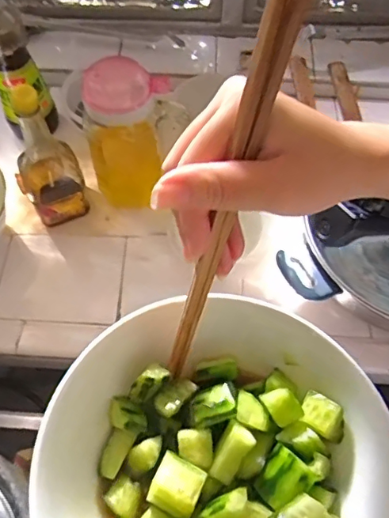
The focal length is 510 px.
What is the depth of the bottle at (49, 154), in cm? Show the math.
Opposite edges: (16, 85), (66, 222)
Physical size ≈ 17.4 cm
Size in the image = √((66 − 16)² + (222 − 85)²) = 146 px
Distance = focal length × physical size / size in the image = 510 × 17.4 / 146 = 60.8 cm
